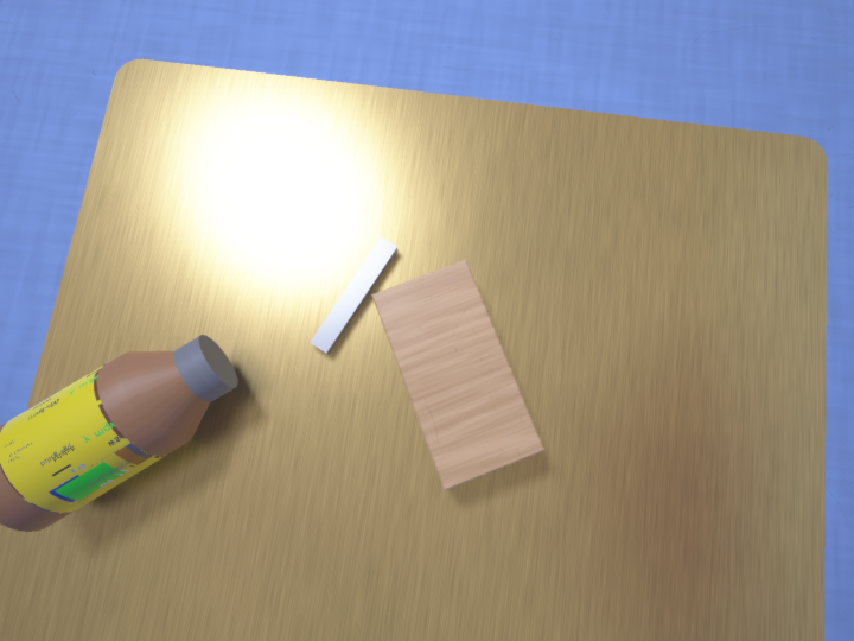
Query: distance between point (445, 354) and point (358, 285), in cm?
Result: 6 cm
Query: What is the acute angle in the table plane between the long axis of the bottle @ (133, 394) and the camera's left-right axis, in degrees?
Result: 32°
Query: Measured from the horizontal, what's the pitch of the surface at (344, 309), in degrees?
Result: 0°
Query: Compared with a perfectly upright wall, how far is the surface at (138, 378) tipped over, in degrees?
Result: 56°
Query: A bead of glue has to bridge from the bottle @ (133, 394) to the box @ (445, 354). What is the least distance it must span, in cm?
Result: 8 cm
